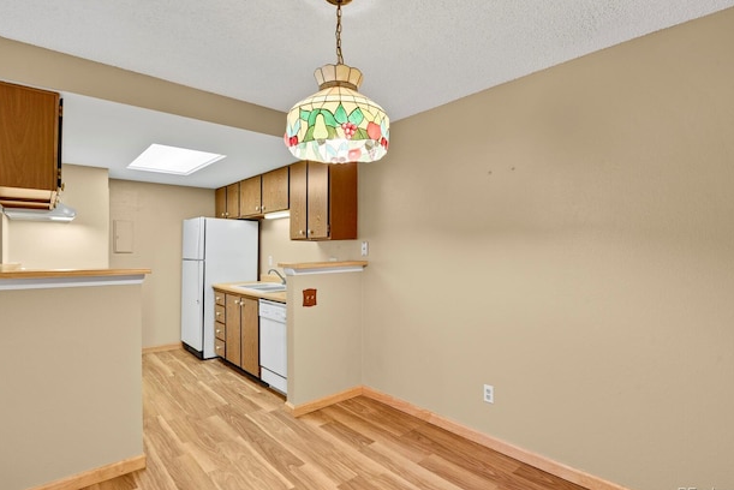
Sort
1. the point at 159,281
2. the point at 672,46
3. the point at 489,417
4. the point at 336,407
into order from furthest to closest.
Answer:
the point at 159,281, the point at 336,407, the point at 489,417, the point at 672,46

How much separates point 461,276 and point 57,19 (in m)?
2.68

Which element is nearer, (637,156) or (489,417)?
(637,156)

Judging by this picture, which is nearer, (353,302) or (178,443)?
(178,443)

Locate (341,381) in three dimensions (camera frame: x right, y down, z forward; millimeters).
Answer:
(-219, 1193, 3319)

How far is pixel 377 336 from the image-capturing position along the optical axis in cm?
332

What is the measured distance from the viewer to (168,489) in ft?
6.83

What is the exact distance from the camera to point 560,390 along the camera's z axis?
2.21m

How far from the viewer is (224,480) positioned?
2.15 m

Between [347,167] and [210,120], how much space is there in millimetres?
1215

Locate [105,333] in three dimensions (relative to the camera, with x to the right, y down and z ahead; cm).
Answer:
(-149, 50, 218)

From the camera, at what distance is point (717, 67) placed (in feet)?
5.67

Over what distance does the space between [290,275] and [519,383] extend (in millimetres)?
1829

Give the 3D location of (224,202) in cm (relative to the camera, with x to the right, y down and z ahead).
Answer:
(-193, -58, 517)

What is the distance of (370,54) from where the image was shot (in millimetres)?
2175

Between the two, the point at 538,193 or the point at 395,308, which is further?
the point at 395,308

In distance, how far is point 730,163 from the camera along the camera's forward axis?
66.6 inches

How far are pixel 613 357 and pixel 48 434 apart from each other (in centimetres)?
303

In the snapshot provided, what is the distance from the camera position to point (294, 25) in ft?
6.18

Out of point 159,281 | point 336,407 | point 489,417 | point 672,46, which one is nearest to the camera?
point 672,46

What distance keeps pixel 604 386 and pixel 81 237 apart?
4717mm

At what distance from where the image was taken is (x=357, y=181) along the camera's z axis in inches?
139

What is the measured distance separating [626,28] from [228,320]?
4080 mm
